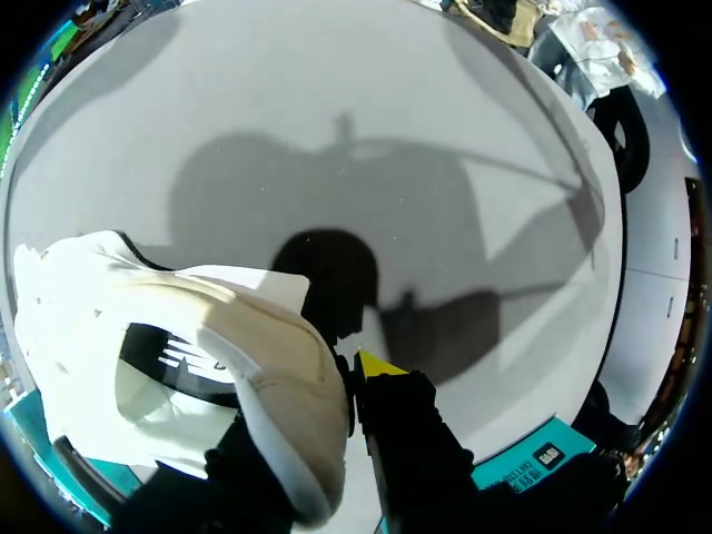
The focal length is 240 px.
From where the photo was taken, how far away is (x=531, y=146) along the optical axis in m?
0.17

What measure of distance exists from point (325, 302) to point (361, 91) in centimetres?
15.4

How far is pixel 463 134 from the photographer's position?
157mm

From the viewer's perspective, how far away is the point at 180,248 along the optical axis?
0.13 metres

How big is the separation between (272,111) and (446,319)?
0.20 m

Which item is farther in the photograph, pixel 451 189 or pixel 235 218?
pixel 451 189

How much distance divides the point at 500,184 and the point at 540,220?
0.07m

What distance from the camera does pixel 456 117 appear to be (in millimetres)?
154

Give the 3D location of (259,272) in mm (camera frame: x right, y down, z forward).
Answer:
(-53, 4, 136)

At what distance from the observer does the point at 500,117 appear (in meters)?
0.16

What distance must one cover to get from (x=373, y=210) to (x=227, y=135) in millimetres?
115

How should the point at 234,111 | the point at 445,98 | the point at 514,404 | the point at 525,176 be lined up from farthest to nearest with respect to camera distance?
the point at 514,404 > the point at 525,176 > the point at 445,98 > the point at 234,111

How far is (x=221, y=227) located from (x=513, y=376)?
1.040ft

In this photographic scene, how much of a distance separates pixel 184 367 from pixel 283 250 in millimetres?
121

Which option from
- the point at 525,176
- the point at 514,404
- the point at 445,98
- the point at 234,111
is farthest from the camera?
the point at 514,404

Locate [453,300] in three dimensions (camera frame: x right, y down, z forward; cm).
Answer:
(8.2, 2.8, 16.9)

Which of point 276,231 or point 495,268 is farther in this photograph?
point 495,268

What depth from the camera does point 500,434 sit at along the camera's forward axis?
8.37 inches

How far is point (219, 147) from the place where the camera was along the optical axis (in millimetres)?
128

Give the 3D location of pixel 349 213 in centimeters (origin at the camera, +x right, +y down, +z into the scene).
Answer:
(0.2, -3.3, 14.8)

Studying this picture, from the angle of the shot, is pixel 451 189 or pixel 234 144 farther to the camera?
pixel 451 189

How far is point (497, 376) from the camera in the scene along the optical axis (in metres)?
0.19

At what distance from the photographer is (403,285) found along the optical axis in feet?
0.52
